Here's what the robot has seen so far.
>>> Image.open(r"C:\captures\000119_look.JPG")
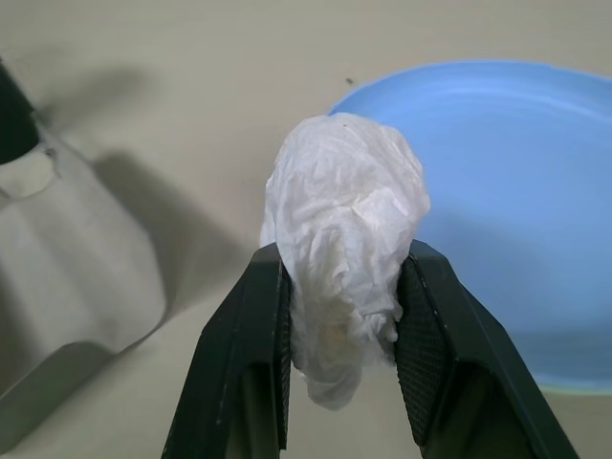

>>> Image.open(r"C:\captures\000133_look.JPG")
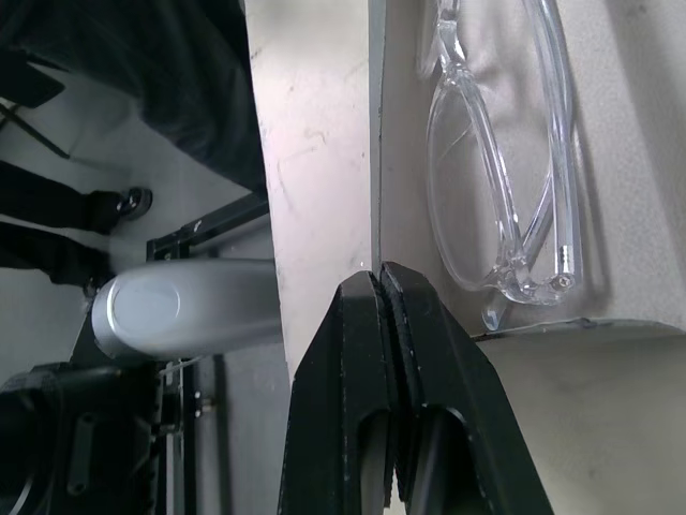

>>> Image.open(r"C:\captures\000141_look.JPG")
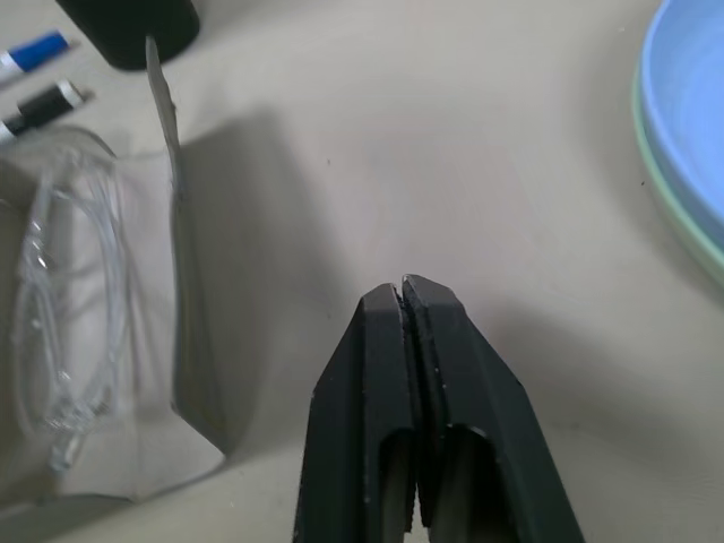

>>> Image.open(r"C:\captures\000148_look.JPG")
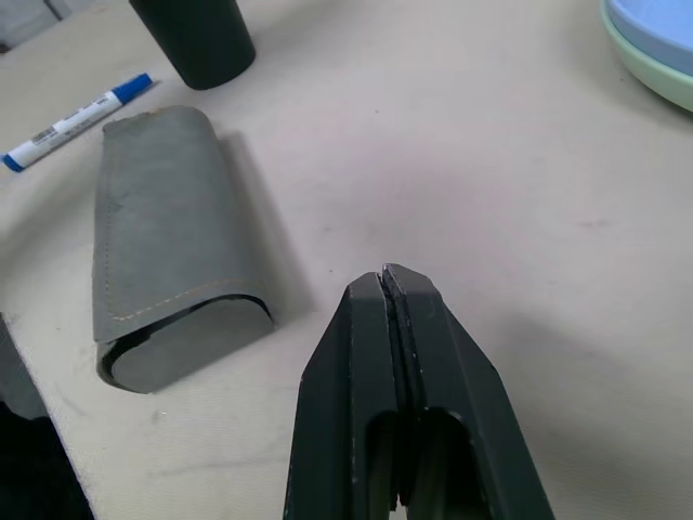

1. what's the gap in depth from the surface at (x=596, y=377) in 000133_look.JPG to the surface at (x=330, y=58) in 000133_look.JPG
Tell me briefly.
Depth difference is 0.081 m.
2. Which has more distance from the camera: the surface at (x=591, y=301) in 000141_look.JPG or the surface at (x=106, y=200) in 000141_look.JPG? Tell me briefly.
The surface at (x=106, y=200) in 000141_look.JPG sits farther back.
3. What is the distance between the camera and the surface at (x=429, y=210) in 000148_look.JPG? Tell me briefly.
It's roughly 0.173 m from the lens.
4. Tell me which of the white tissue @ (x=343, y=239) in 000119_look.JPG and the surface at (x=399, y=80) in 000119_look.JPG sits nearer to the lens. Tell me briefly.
The white tissue @ (x=343, y=239) in 000119_look.JPG, by the look of it.
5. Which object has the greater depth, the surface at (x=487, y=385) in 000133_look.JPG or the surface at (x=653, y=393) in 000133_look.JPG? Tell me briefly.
I think the surface at (x=653, y=393) in 000133_look.JPG.
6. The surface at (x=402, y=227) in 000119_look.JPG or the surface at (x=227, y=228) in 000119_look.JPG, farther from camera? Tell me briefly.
The surface at (x=227, y=228) in 000119_look.JPG, it's more distant.
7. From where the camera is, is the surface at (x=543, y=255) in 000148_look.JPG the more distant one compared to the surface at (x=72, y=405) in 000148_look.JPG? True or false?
false
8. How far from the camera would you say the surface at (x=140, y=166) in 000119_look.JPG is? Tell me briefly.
0.257 m or so.
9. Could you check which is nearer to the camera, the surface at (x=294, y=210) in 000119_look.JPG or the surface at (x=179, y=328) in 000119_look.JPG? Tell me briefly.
The surface at (x=294, y=210) in 000119_look.JPG is closest.
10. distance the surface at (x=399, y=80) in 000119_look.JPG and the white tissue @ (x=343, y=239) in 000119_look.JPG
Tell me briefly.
Approximately 0.195 m.
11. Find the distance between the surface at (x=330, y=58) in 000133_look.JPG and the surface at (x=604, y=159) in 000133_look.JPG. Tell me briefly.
I'd say 0.115 m.
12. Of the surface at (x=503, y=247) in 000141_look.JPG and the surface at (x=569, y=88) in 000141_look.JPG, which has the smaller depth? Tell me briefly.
The surface at (x=503, y=247) in 000141_look.JPG sits closer.
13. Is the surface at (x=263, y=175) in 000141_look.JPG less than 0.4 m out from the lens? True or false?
true
